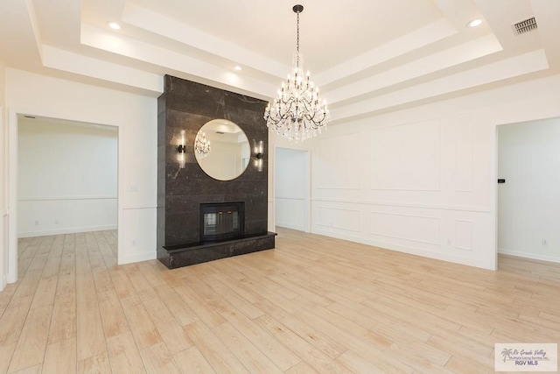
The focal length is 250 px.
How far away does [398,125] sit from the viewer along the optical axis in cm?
531

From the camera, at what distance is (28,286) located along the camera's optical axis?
332 centimetres

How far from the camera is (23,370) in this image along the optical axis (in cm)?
186

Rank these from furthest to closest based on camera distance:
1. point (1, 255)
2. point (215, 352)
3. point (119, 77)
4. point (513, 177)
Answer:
1. point (513, 177)
2. point (119, 77)
3. point (1, 255)
4. point (215, 352)

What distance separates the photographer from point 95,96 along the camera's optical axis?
161 inches

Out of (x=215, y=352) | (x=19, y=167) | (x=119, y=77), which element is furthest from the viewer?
(x=19, y=167)

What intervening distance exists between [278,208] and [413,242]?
14.3 feet

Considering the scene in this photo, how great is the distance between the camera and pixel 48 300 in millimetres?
2947

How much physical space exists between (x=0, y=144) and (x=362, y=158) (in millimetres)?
6128

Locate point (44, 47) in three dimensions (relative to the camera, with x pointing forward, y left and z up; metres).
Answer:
(3.38, 3.13, 1.85)

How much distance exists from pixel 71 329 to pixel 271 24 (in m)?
4.25

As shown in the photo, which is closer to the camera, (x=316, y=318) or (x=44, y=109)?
(x=316, y=318)

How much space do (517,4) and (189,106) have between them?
4.42m

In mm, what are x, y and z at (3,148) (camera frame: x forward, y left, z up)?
(3277, 3575, 497)

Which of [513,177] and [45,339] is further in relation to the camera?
[513,177]

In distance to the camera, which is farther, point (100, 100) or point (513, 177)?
point (513, 177)

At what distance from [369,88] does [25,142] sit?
8.44m

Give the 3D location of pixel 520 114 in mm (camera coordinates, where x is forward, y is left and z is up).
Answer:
(3889, -3679, 1112)

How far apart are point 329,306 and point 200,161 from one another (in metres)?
3.22

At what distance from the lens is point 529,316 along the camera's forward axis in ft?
8.68

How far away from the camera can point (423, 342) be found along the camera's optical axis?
7.28 feet

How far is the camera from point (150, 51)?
3.82 meters

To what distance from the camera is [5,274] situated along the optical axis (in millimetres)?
3354
